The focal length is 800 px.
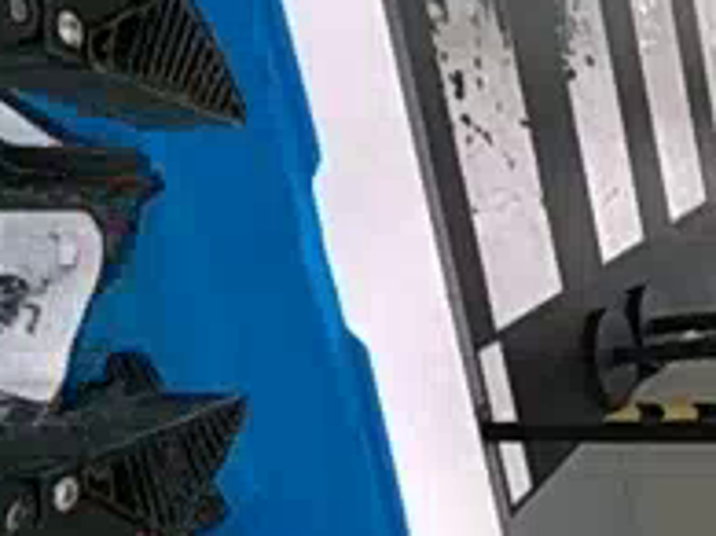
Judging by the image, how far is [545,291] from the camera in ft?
7.317

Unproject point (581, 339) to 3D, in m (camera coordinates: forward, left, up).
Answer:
(2.377, -0.690, -0.222)

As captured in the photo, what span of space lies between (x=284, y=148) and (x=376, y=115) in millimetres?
174

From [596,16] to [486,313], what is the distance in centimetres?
135.7

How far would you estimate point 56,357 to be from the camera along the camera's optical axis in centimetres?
30.6

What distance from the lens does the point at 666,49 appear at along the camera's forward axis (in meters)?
3.274

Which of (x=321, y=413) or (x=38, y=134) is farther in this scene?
(x=321, y=413)

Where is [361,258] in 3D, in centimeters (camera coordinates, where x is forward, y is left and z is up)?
(49.9, -0.4, 0.6)

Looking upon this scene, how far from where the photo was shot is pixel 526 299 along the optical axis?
2.154 meters

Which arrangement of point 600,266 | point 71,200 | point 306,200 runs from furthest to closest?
point 600,266 > point 306,200 > point 71,200

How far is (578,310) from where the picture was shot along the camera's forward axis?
2.382 m

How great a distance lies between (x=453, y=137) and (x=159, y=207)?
1.637m

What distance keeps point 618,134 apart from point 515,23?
28.54 inches

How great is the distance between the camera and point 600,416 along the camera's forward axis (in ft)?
7.973

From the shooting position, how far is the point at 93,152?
0.337 m

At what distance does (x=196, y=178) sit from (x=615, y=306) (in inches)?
91.34

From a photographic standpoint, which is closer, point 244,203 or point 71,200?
point 71,200

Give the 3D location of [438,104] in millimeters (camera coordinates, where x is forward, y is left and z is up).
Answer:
(1920, -200, 396)

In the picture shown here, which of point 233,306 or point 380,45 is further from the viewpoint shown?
point 380,45

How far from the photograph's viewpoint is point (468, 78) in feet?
6.681

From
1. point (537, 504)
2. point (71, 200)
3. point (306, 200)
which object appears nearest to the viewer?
point (71, 200)

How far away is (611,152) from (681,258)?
74.7cm

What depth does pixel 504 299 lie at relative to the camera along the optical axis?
2.064 metres
